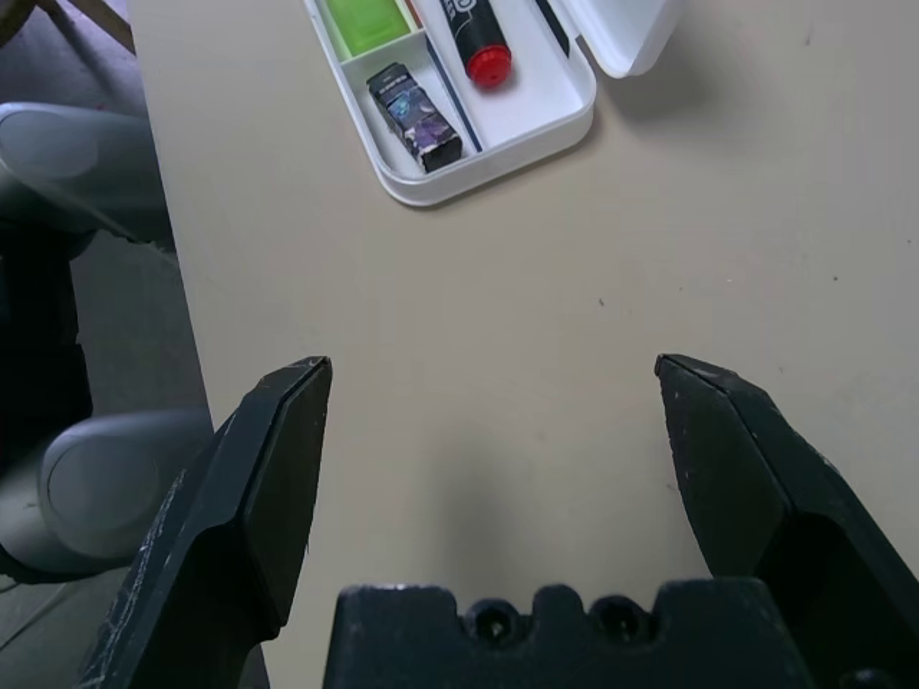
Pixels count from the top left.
[request] To grasp the small dark eraser block at pixel 418,114, what opening width is needed, in centimeters?
[reply] Around 1.7 centimetres, I'd say.
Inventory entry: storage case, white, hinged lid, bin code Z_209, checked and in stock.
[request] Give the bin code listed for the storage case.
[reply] The bin code for the storage case is Z_209.
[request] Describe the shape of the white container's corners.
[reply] The white container's corners are rounded.
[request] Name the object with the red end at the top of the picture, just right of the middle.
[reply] It looks like a black marker with a red end.
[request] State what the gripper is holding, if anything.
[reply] The gripper is open and isn't holding anything.
